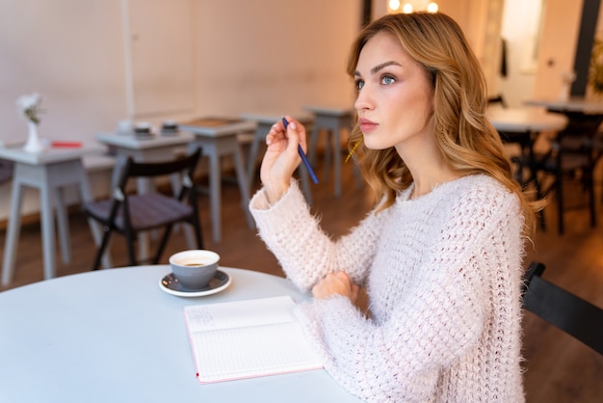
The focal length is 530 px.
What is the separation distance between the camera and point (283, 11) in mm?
5484

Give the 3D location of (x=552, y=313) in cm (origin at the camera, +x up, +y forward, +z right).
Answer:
(-23, 109, 52)

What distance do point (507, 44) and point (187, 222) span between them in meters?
8.06

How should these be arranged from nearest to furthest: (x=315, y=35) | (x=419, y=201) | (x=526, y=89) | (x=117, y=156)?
(x=419, y=201), (x=117, y=156), (x=315, y=35), (x=526, y=89)

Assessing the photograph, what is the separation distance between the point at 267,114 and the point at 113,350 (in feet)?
11.5

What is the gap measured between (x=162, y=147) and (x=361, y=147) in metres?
2.05

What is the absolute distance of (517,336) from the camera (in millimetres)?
906

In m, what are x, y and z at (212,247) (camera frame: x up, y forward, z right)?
(-0.29, 3.34, -0.56)

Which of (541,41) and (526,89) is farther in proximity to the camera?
(526,89)

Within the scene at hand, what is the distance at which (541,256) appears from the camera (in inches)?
133

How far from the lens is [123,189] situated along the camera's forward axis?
7.57 ft

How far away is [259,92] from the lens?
5.35m

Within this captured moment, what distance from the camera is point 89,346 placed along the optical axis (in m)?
0.90

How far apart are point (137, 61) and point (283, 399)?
12.3 feet

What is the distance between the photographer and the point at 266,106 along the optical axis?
18.0ft

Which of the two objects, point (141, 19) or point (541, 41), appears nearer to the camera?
point (141, 19)

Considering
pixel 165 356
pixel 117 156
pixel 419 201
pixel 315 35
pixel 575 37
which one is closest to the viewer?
pixel 165 356

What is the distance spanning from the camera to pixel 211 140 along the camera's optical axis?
3.41 meters

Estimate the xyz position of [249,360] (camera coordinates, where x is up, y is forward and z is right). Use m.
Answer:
(-0.26, 0.86, -0.09)

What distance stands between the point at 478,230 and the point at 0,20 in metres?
3.37

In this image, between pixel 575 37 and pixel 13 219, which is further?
pixel 575 37

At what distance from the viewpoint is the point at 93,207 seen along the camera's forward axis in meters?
2.50

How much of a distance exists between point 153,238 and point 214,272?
8.10 feet
